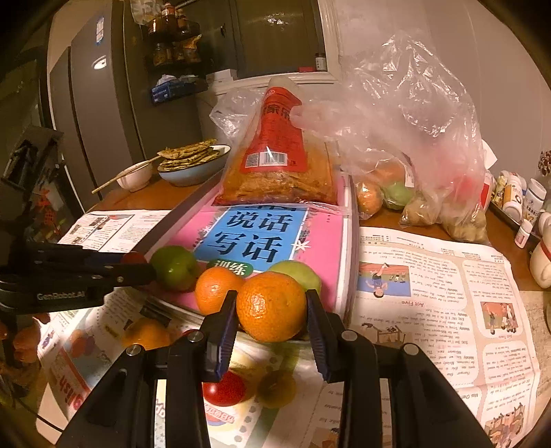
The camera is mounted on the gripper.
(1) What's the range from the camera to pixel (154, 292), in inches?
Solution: 7.2 in.
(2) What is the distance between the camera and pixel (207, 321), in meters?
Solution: 0.088 m.
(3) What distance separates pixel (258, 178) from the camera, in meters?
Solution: 0.280 m.
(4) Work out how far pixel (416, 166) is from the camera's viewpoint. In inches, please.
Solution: 8.2 in.
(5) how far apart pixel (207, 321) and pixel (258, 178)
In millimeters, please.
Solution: 228 mm.
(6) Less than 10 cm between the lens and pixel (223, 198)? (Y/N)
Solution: N.
